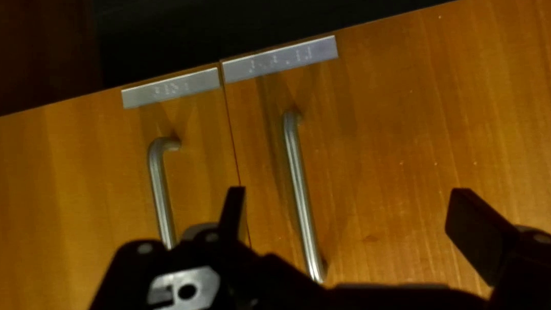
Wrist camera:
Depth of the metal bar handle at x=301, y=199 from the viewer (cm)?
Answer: 20.7 centimetres
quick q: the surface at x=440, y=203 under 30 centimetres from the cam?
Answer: yes
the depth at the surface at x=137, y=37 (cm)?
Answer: 60.3 centimetres
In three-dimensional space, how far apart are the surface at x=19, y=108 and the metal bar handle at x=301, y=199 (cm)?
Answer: 42.2 centimetres
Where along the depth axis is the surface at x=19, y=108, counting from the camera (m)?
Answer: 0.462 metres
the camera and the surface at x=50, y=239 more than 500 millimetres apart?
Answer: no
